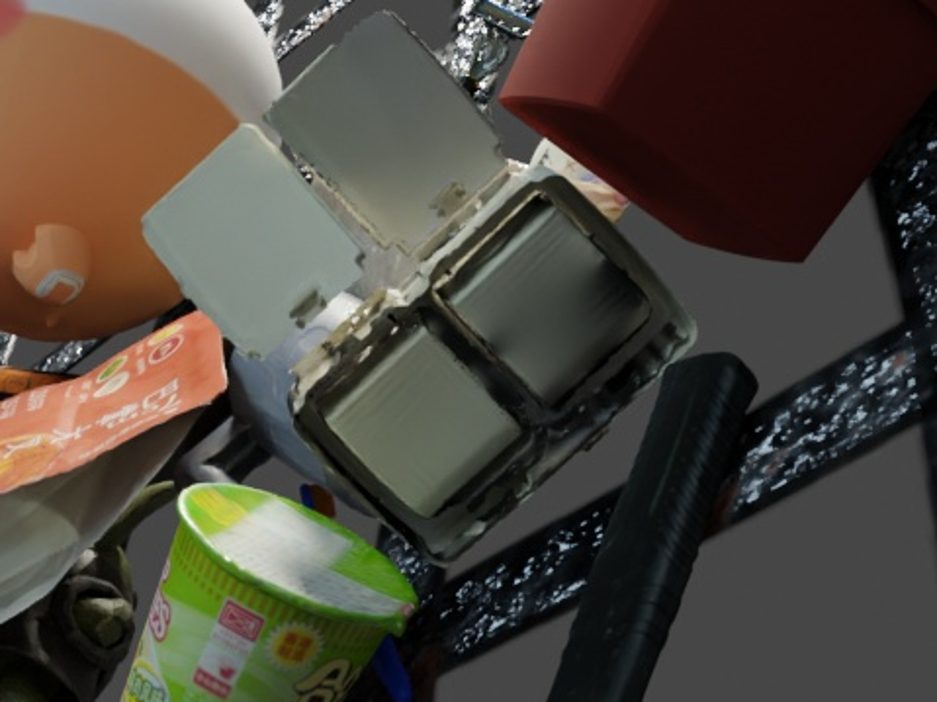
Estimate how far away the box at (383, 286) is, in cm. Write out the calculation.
Opposite edges: (253, 121), (559, 471)
Real span across the line of sight ≈ 18.0 cm
Span in the image = √((559 - 253)² + (471 - 121)²) = 465 px
Focal length ≈ 1790 px
Distance from the camera = focal length · real span / span in the image = 1790 · 18.0 / 465 = 69.3 cm
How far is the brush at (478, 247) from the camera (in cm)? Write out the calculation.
Opposite edges: (312, 316), (637, 288)
Real span across the line of sight ≈ 15.3 cm
Span in the image = √((637 - 312)² + (316 - 288)²) = 326 px
Distance from the camera = focal length · real span / span in the image = 1790 · 15.3 / 326 = 84.0 cm
